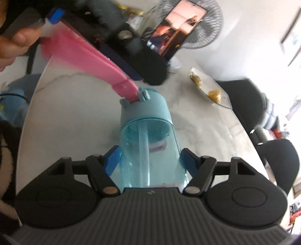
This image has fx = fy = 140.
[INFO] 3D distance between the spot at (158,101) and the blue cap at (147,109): 0.02m
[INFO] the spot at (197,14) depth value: 0.23m
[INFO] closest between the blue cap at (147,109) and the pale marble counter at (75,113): The blue cap
